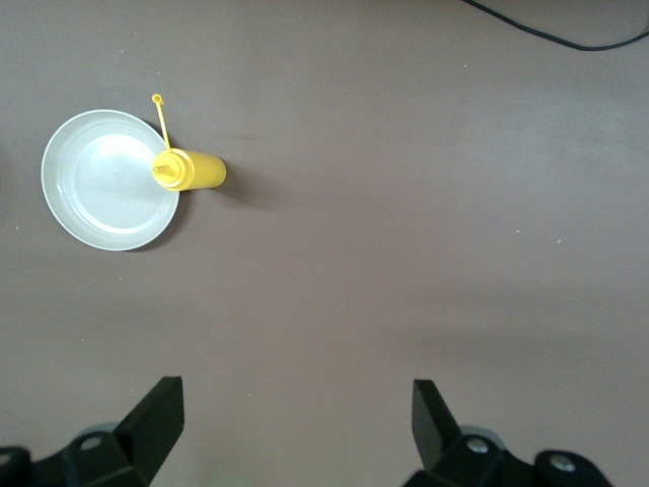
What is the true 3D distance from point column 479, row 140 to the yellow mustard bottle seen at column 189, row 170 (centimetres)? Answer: Just about 39.9 centimetres.
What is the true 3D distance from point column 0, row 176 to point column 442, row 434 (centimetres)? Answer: Just about 71.7 centimetres.
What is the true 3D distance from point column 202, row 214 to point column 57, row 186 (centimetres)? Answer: Just about 21.0 centimetres.
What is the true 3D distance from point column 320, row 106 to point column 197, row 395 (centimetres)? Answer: Just about 49.0 centimetres.
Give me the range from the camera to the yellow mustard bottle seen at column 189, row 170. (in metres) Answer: It's about 0.436 metres away.
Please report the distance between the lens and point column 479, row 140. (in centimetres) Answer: 56.2 centimetres, roughly.
